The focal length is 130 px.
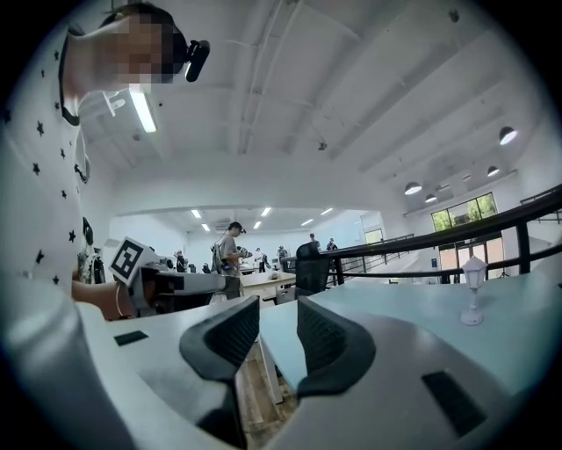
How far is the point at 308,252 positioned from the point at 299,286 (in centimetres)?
38.8

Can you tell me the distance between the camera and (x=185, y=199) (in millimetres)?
2216

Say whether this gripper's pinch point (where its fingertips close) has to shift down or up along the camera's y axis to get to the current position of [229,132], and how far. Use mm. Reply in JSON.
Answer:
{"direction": "up", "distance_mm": 1904}

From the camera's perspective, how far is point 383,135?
8.561 ft

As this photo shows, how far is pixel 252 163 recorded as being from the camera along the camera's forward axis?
9.170 ft

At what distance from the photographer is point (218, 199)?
95.57 inches

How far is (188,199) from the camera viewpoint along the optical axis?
2234 mm

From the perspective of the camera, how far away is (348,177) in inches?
152.72

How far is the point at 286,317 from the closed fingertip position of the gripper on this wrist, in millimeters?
589

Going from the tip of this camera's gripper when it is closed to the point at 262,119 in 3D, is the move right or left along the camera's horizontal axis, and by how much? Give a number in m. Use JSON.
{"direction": "left", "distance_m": 0.332}

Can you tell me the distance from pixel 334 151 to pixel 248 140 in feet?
7.860

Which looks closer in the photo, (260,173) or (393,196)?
(260,173)

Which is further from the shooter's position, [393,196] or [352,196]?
[393,196]

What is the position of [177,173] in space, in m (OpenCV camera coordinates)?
(-2.118, -1.159, 2.226)

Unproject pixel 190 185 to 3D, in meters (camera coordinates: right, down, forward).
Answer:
(-1.795, -0.871, 2.278)

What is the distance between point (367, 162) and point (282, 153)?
9.812ft

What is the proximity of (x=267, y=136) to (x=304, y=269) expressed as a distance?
2798 millimetres

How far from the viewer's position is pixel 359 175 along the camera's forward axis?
4.086 metres

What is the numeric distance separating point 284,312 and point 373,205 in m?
4.971

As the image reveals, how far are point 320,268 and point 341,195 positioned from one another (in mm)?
3121

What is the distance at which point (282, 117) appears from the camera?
2.153m

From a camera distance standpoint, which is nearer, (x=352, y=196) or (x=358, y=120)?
(x=358, y=120)

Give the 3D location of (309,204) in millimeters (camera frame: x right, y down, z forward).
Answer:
(710, -621, 3185)

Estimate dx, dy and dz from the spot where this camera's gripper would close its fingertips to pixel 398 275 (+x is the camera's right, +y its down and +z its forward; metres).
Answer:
(0.847, 0.274, 0.633)

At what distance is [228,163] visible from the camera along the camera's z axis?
261.4cm

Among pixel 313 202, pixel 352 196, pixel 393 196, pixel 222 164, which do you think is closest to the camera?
pixel 222 164

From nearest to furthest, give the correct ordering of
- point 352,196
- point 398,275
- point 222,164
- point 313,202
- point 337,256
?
point 398,275
point 337,256
point 222,164
point 313,202
point 352,196
